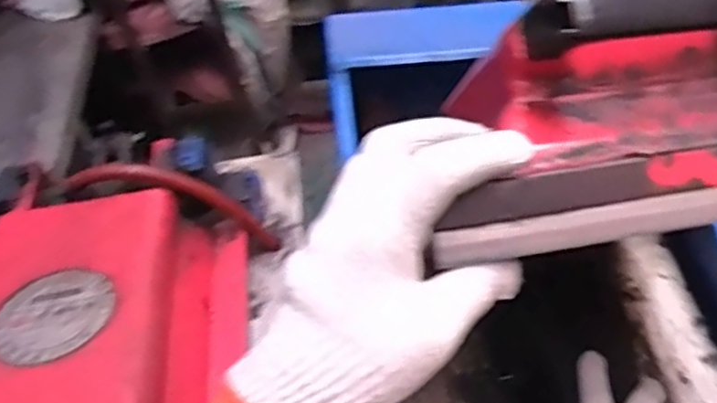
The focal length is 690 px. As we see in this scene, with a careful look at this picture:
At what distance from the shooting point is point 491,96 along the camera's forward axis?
39.4cm

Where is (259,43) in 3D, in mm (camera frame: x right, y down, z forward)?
(-228, -398, 1805)

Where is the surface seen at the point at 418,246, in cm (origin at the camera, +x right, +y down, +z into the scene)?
(2.9, 2.0, 31.4)

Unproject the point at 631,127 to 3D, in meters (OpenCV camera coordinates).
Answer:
(0.151, -0.041, 0.357)

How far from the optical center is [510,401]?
709 millimetres

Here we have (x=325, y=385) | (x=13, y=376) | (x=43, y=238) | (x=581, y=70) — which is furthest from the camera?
(x=43, y=238)

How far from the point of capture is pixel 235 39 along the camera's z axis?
5.781ft

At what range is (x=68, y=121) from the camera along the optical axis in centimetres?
136.3

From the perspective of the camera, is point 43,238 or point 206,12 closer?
point 43,238

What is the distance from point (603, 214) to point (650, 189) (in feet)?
0.09

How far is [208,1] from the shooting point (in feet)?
5.72

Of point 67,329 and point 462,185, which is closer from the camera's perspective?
point 462,185

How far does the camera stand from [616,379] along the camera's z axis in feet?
2.04

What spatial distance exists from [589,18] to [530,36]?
37 mm

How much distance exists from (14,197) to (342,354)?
681 millimetres

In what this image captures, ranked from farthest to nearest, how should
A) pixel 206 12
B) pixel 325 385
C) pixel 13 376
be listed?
pixel 206 12, pixel 13 376, pixel 325 385

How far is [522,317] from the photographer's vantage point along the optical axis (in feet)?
2.48

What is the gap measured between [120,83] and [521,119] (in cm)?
164.8

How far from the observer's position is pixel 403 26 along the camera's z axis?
837 millimetres

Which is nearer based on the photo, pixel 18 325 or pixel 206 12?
pixel 18 325

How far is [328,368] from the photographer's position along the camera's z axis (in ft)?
0.99

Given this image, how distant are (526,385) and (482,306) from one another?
0.43 meters

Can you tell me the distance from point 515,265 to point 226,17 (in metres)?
1.53
